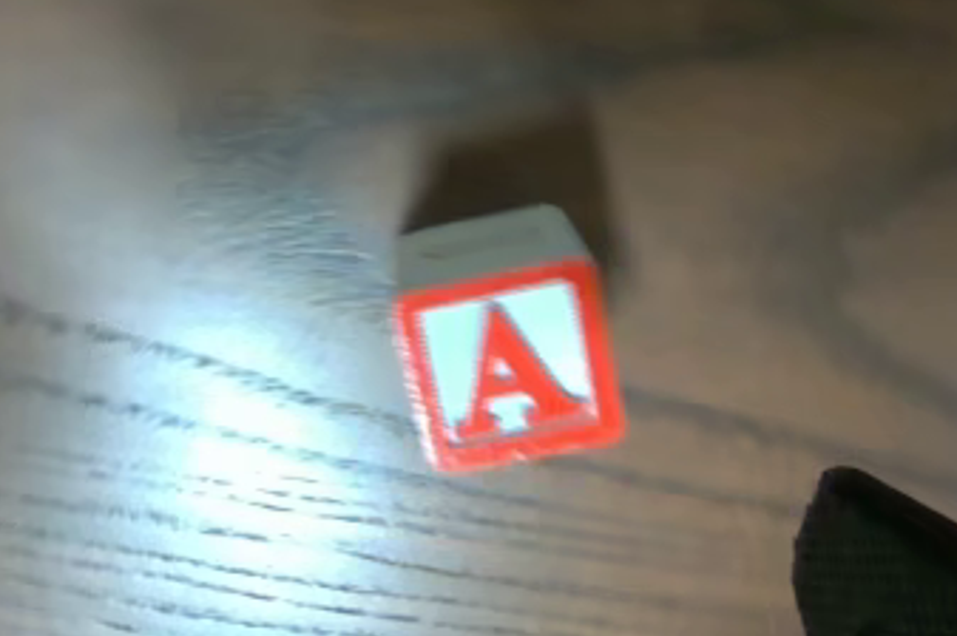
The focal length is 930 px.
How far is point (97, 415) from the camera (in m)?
0.172
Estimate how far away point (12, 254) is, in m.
0.165
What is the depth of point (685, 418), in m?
0.168
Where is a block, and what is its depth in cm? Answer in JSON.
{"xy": [501, 291], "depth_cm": 13.1}
